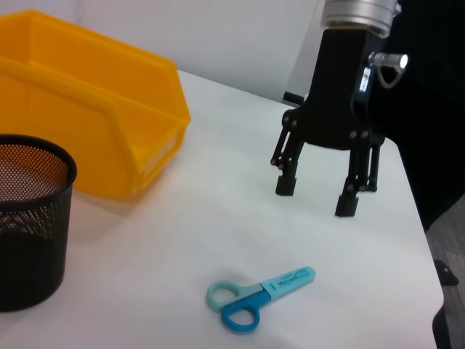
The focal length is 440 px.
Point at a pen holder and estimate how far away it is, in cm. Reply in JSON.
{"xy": [30, 218], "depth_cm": 28.7}
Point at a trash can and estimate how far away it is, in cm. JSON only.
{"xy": [108, 123], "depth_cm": 39.7}
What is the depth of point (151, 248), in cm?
41.9
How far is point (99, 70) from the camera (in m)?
0.52
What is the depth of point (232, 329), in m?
0.37
